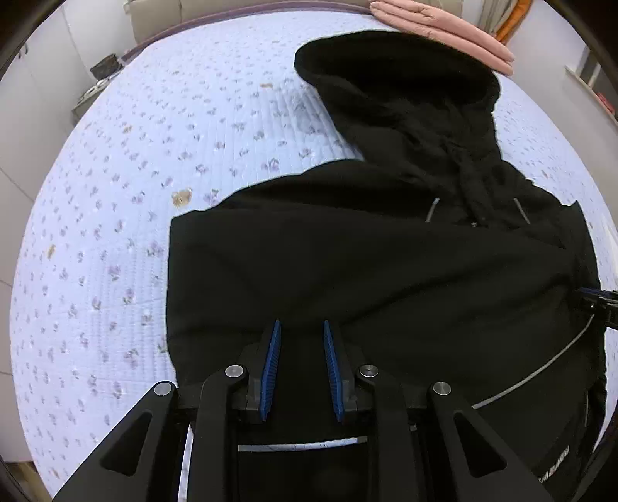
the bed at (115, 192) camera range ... 206 millimeters
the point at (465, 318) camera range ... 115 millimeters
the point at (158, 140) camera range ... 239 millimeters
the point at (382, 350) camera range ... 113 millimeters
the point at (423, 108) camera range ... 218 millimeters
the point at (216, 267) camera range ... 127 millimeters
